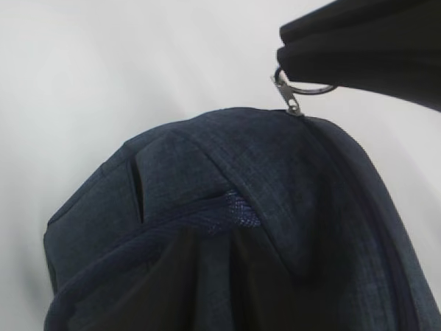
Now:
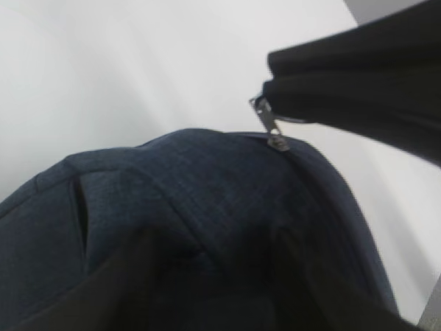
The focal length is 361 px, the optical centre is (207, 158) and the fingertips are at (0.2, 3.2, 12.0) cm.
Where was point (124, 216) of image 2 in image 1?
[170, 168]
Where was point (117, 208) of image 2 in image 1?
[165, 162]
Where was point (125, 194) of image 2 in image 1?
[171, 150]
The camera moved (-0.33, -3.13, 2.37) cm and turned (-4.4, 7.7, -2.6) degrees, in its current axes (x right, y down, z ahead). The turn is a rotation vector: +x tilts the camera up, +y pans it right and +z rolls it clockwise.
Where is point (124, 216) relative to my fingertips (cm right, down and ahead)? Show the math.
Same point in image 1: (170, 168)
Lens distortion: small
Corrected for the turn = (170, 168) rotated by (4.4, -7.7, 2.6) degrees = (120, 137)
Disparity in y = 137 − 216 = -79 px
Pixels from centre = 137 − 158 = -21 px
Depth = (focal length × move down − pixels from centre × move ahead) / disparity = (361 × (-3.13) − (-21) × 2.37) / (-79) = (-1129.93 − (-49.77)) / (-79) = -1080.16 / (-79) = 13.7 cm
Right of the camera = (x − centre x) × depth / focal length = (124 − 207) × 13.7 / 361 = -3.1 cm
Down from the camera = (y − centre y) × depth / focal length = (216 − 158) × 13.7 / 361 = 2.2 cm
From the fingertips = (right, down, depth) − fingertips = (-3.1, 2.2, 13.7) − (0.2, 3.2, 12.0) = (-3.3, -1.0, 1.7) cm
Is that point where the fingertips would close? no
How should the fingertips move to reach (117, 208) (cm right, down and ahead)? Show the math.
Same point in image 1: (165, 162)
Lens distortion: small
Corrected for the turn = (165, 162) rotated by (4.4, -7.7, 2.6) degrees = (115, 131)
Disparity in y = 131 − 208 = -77 px
Pixels from centre = 131 − 158 = -27 px
Depth = (focal length × move down − pixels from centre × move ahead) / disparity = (361 × (-3.13) − (-27) × 2.37) / (-77) = (-1129.93 − (-63.99)) / (-77) = -1065.94 / (-77) = 13.8 cm
Right of the camera = (x − centre x) × depth / focal length = (117 − 207) × 13.8 / 361 = -3.4 cm
Down from the camera = (y − centre y) × depth / focal length = (208 − 158) × 13.8 / 361 = 1.9 cm
From the fingertips = (right, down, depth) − fingertips = (-3.4, 1.9, 13.8) − (0.2, 3.2, 12.0) = (-3.6, -1.3, 1.8) cm
Is that point where the fingertips would close? no
